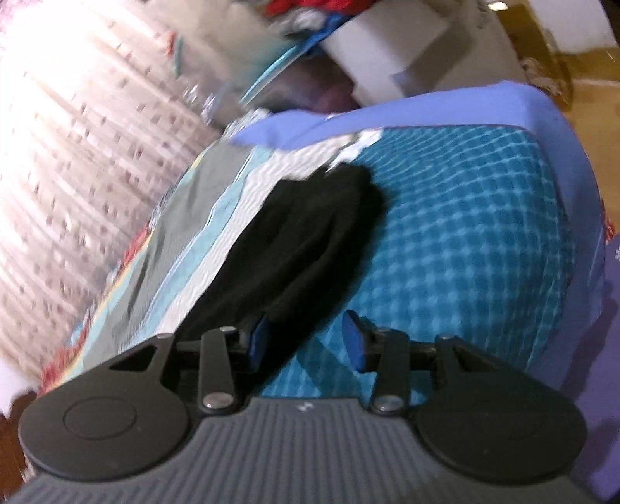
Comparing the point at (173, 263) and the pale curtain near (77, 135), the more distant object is the pale curtain near (77, 135).
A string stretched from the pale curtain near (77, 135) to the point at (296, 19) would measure 1.301 metres.
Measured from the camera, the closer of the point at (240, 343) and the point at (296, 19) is the point at (240, 343).
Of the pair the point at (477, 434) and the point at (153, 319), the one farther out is the point at (153, 319).
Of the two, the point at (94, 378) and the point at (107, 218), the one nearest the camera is the point at (94, 378).
